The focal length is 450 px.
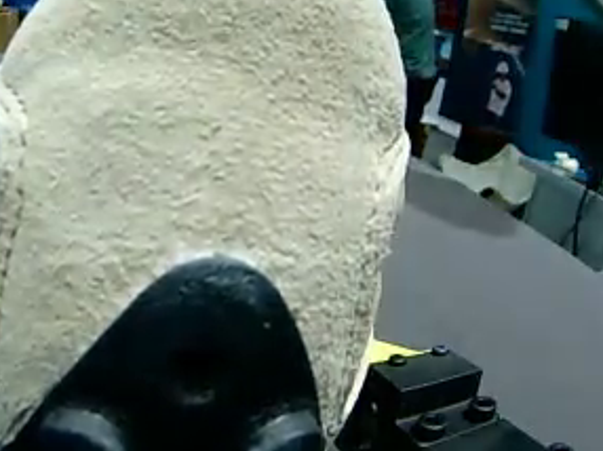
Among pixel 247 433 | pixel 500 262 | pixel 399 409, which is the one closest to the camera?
pixel 247 433

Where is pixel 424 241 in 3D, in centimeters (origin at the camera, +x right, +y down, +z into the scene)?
(8.8, 1.2, 30.8)

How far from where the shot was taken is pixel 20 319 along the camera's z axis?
0.050 meters

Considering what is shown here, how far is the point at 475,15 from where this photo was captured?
369.9 cm

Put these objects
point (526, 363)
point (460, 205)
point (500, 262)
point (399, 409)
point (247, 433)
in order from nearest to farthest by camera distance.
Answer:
point (247, 433)
point (399, 409)
point (526, 363)
point (500, 262)
point (460, 205)

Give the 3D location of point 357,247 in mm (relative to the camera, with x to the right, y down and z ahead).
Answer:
(8, 3, 66)

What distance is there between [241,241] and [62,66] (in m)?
0.034

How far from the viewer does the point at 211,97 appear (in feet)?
0.183

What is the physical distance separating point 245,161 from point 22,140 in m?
0.030

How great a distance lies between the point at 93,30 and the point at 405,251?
0.254 meters

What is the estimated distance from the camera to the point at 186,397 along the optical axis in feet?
0.173

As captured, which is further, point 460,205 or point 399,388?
point 460,205

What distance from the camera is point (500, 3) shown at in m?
3.360

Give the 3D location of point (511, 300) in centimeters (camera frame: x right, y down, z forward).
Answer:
(13.3, 4.8, 25.3)

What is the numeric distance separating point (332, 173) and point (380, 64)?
0.020m

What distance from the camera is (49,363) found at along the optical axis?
0.166 feet

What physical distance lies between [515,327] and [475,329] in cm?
3.2

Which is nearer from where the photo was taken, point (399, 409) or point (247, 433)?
point (247, 433)

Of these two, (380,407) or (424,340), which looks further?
(424,340)

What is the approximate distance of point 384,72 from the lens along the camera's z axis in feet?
0.221

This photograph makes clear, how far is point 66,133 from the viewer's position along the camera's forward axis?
2.00 inches

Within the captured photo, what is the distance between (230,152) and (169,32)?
0.018m

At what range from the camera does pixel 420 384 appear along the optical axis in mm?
78
